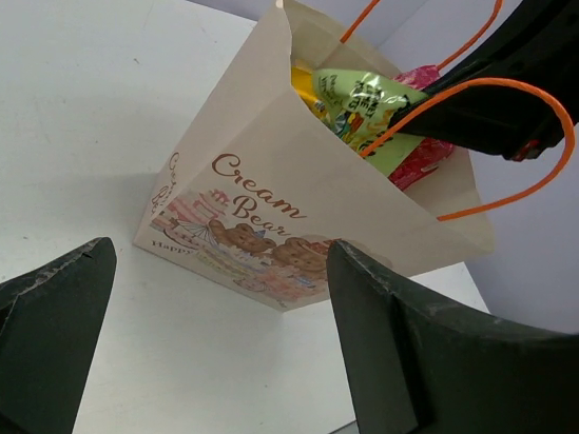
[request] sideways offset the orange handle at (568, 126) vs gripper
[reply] Right 20.4 cm.
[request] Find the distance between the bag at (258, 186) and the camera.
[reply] Roughly 33.3 cm.
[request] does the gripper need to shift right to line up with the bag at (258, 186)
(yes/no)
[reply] Yes.
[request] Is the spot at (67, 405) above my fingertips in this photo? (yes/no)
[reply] No.
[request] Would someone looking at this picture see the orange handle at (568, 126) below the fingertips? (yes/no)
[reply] No.
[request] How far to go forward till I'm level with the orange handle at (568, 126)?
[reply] Roughly 10.9 cm.
